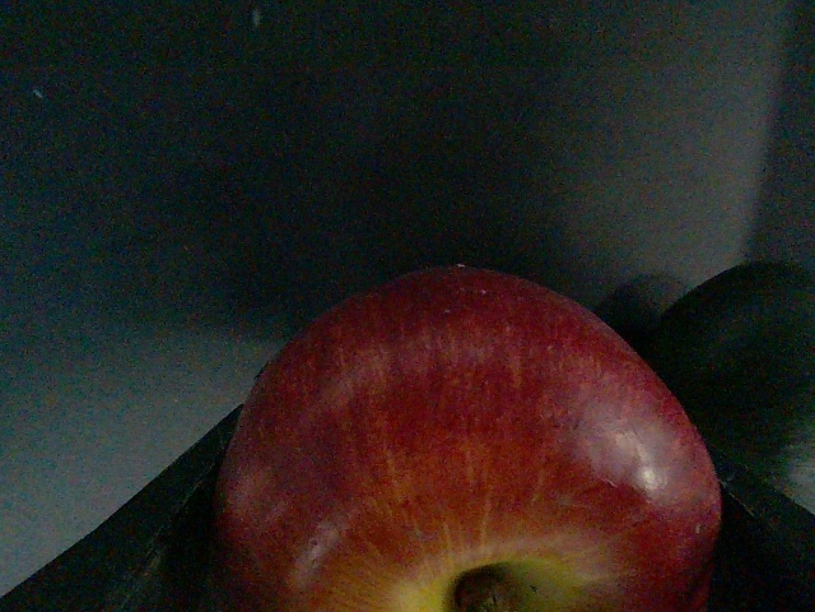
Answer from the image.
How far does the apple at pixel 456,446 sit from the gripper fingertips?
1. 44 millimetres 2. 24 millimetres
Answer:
1
